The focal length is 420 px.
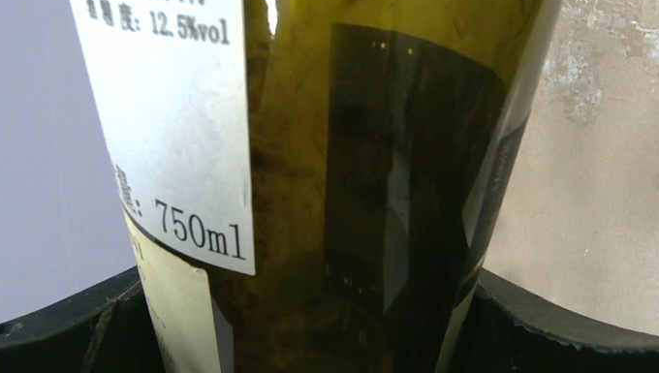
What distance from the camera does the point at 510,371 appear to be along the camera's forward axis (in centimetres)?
7.8

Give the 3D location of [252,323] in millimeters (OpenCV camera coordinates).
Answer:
(-13, 22, 69)

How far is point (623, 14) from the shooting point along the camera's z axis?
0.858ft

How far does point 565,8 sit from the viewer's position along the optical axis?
28.6 cm

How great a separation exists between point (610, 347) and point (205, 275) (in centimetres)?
5.7

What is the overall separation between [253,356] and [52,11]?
25.94 inches

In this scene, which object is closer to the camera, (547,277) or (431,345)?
(431,345)

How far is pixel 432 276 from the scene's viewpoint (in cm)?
7.0

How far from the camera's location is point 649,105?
0.257 meters

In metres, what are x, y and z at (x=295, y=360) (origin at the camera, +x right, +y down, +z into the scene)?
(-0.006, 0.030, 0.072)

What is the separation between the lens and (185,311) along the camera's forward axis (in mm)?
72

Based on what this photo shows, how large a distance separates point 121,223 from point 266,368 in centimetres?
61.0

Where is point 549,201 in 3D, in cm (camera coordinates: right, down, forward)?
(16.7, 1.1, 31.1)

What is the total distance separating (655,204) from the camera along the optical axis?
0.857ft

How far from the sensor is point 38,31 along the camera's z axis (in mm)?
545

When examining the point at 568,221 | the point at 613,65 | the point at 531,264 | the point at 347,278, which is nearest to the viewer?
the point at 347,278

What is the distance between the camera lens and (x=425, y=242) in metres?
0.067

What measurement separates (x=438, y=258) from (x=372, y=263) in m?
0.012

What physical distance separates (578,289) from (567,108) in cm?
13.2

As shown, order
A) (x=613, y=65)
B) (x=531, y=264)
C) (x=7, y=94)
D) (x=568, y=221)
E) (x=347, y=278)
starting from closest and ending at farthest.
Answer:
(x=347, y=278)
(x=613, y=65)
(x=568, y=221)
(x=531, y=264)
(x=7, y=94)

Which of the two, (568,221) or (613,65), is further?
(568,221)

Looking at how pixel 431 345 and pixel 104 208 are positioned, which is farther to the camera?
pixel 104 208

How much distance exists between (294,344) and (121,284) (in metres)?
0.051
